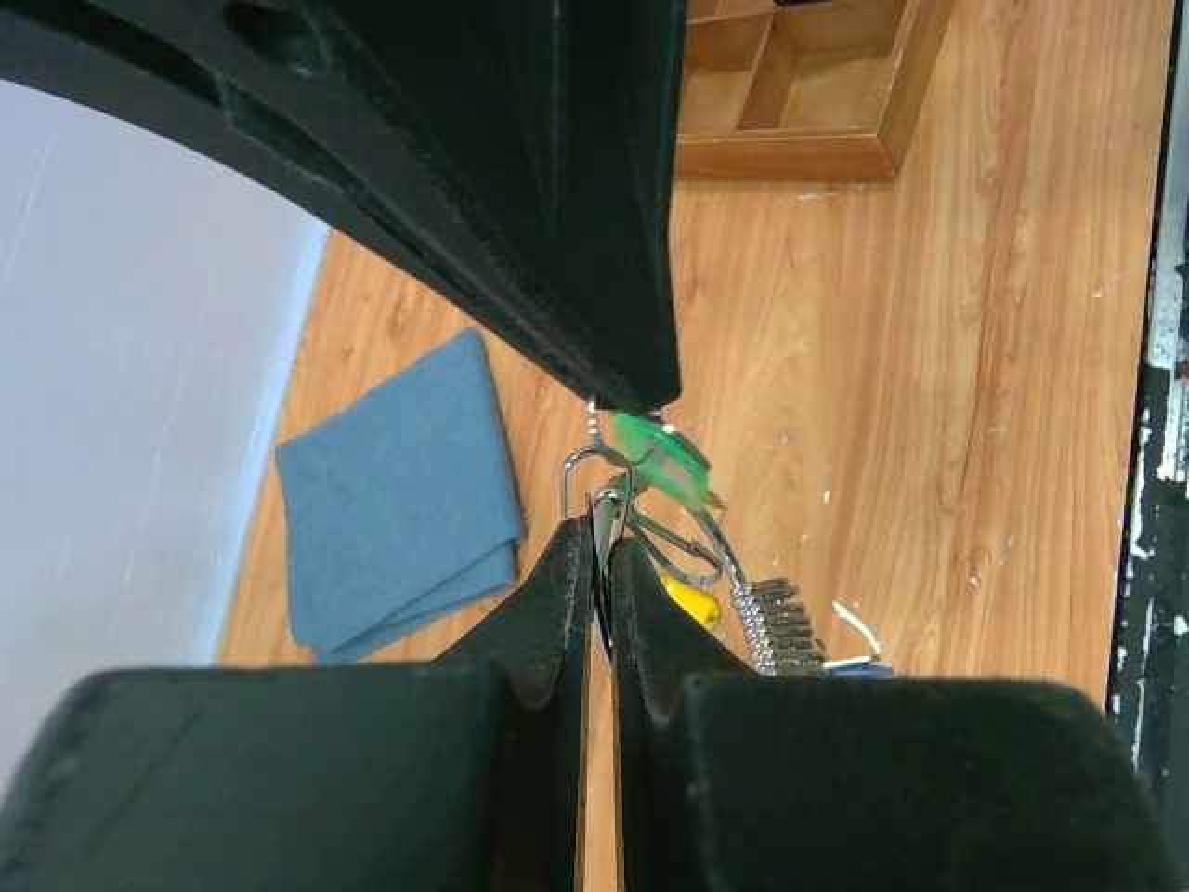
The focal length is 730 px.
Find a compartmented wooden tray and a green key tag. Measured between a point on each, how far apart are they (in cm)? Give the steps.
Compartmented wooden tray: pixel (807, 91), depth ≈ 46.9 cm
Green key tag: pixel (675, 465), depth ≈ 13.8 cm
Difference across the image ≈ 26.5 cm
Depth difference = 46.9 − 13.8 = 33.1 cm
Total distance = √(difference across the image² + depth difference²) = √(26.5² + 33.1²) = 42.4 cm
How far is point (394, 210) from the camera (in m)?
0.092
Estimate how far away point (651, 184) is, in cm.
11.3
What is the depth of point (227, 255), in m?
0.710
